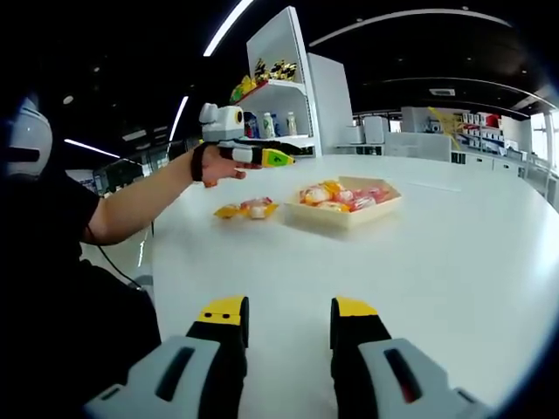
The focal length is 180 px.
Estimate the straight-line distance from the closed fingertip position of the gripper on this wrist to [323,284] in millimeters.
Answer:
46

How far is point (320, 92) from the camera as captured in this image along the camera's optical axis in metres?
2.475

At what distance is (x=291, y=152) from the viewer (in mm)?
346

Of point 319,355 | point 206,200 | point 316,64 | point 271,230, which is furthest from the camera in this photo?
point 316,64

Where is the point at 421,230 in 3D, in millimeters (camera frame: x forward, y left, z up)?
(210, -191, -29)

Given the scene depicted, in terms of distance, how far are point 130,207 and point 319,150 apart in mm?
1147

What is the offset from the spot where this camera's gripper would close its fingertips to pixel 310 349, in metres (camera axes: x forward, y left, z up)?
(-0.027, -0.005, -0.042)

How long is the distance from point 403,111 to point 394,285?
6.976 meters

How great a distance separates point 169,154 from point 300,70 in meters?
6.110

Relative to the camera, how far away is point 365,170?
63.0 cm

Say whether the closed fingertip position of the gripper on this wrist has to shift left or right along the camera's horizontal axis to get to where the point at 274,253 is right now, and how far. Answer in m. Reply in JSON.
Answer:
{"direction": "left", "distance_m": 0.027}

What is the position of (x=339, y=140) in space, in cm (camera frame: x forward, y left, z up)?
(284.9, -87.5, 116.5)

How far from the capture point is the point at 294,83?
971mm

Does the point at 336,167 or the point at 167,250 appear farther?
the point at 336,167

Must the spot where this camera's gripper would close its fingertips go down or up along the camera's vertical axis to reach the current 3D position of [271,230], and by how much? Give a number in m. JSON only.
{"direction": "up", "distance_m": 0.024}

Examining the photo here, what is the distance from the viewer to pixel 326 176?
0.609m

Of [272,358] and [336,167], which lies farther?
[336,167]

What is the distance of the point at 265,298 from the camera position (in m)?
0.156

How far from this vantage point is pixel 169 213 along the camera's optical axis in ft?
1.587

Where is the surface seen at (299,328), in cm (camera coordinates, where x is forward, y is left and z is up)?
(12.1, -0.9, -9.1)

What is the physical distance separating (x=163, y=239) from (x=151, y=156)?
674.9 centimetres

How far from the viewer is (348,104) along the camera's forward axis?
2.964m

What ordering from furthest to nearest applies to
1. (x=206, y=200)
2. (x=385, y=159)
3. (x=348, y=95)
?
(x=348, y=95) > (x=385, y=159) > (x=206, y=200)

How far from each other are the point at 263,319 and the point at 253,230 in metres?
0.177

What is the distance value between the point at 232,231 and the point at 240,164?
0.137 meters

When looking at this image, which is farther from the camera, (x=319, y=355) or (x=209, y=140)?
(x=209, y=140)

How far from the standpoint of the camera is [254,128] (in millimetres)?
1234
